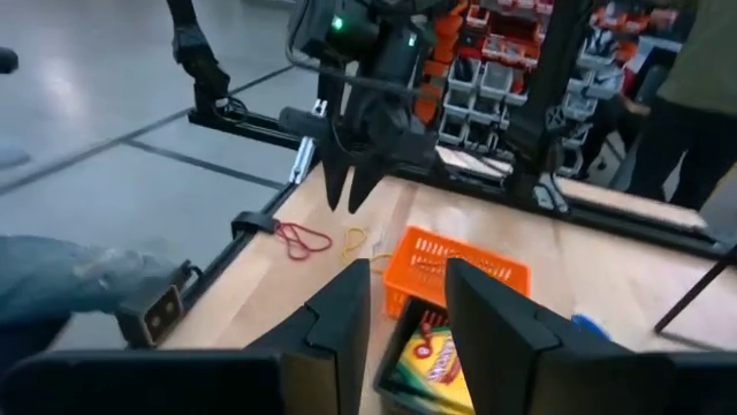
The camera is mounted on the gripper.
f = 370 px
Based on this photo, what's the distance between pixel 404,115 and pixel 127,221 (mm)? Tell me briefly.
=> Close to 1709 mm.
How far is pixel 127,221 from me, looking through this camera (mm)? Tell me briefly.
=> Approximately 1651 mm.
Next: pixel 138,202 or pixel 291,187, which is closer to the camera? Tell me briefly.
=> Pixel 291,187.
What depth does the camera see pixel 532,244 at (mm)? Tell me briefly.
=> Somewhere near 578 mm.
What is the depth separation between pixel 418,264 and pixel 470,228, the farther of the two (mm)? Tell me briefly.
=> It's 109 mm deeper.
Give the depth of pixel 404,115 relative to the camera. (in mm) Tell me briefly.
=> Its depth is about 373 mm.
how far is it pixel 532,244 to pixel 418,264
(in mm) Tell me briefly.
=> Just about 217 mm.
